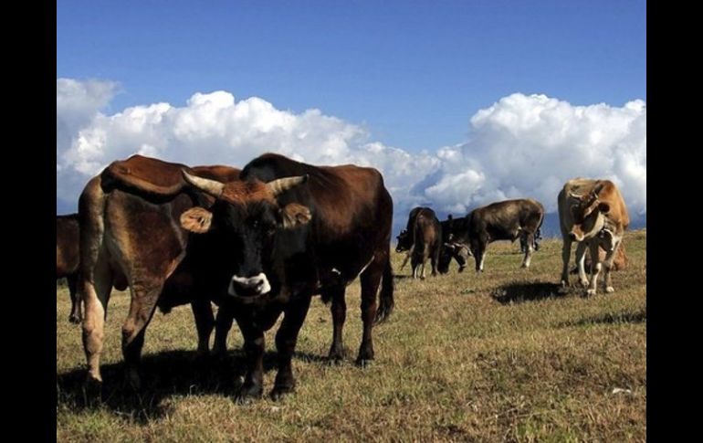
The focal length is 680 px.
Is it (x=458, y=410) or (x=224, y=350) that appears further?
(x=224, y=350)

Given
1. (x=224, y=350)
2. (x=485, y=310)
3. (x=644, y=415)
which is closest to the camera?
(x=644, y=415)

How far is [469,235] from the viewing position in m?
28.6

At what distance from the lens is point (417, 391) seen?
658 cm

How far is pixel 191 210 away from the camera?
20.4 feet

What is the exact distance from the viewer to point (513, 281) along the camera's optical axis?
16.8 m

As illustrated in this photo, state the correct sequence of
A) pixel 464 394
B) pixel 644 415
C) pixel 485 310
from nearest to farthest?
pixel 644 415, pixel 464 394, pixel 485 310

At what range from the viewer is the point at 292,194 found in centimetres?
709

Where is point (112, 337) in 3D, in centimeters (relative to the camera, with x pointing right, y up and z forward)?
(-432, -210, 1230)

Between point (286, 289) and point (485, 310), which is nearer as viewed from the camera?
point (286, 289)

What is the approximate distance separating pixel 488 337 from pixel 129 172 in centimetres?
545

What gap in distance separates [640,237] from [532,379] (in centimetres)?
2466

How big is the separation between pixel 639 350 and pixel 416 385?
2.55m

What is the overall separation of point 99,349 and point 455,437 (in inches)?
164

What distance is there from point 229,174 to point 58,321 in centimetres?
924

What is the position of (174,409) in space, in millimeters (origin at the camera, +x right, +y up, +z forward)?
(-1671, -1778, 6426)

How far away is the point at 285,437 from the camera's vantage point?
18.2ft

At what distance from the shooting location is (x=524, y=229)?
28.1 m

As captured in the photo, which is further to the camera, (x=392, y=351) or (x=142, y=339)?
(x=392, y=351)

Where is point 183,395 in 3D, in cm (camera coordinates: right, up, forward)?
(-174, -180, 700)

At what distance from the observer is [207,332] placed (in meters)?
9.49

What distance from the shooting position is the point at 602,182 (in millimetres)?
16188

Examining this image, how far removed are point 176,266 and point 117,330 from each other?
707 cm
